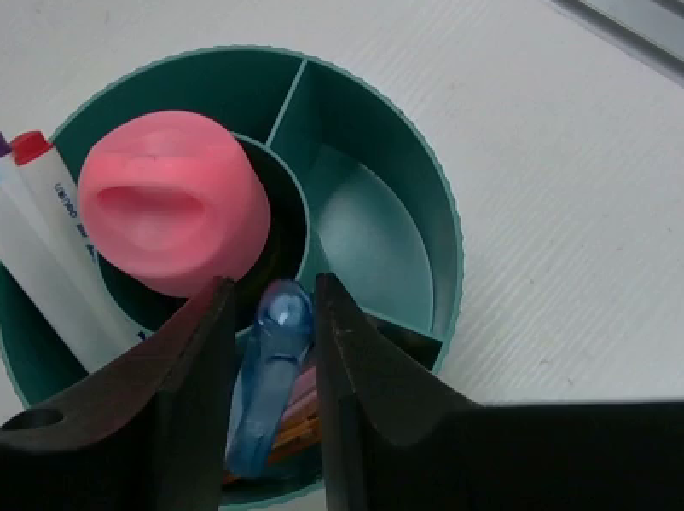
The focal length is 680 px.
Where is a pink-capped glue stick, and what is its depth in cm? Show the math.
Location: (171, 193)
Edges: (91, 236), (253, 172)
Apparent size = sqrt((253 - 91)^2 + (236 - 172)^2) = 174 px
Real size ≈ 4.0 cm
Distance from the camera = focal length * real size / apparent size = 680 * 4.0 / 174 = 15.6 cm
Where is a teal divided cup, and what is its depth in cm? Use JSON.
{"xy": [360, 201], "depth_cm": 28.5}
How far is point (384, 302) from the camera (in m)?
0.271
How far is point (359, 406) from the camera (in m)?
0.078
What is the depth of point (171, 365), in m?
0.094
